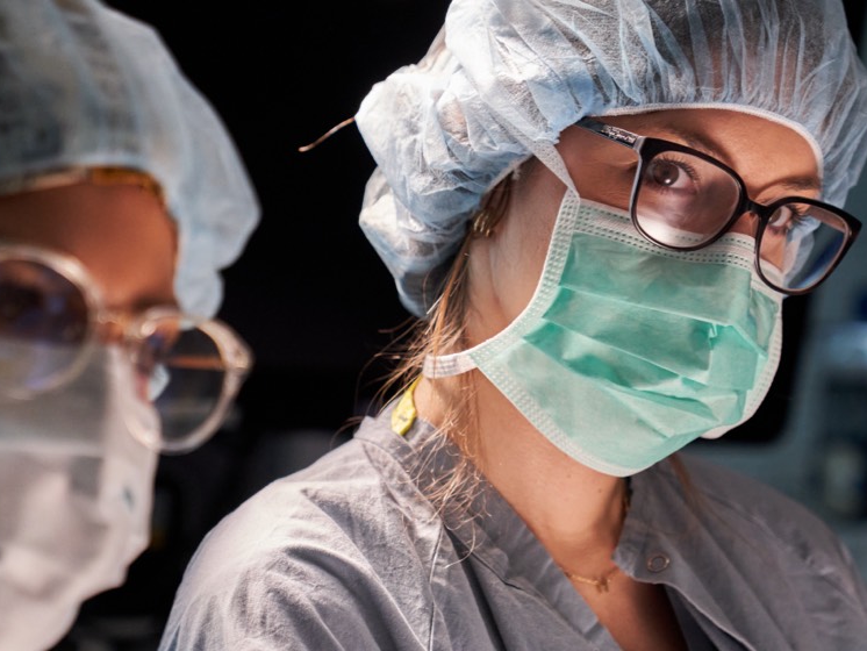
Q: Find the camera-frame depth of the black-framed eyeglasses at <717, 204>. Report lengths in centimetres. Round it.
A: 82
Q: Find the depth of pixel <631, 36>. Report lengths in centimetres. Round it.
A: 81
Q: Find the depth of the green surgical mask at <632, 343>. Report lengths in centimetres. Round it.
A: 82
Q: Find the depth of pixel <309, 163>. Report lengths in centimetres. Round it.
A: 99
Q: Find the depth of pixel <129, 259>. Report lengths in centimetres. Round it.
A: 71
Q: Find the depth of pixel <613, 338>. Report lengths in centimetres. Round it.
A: 82
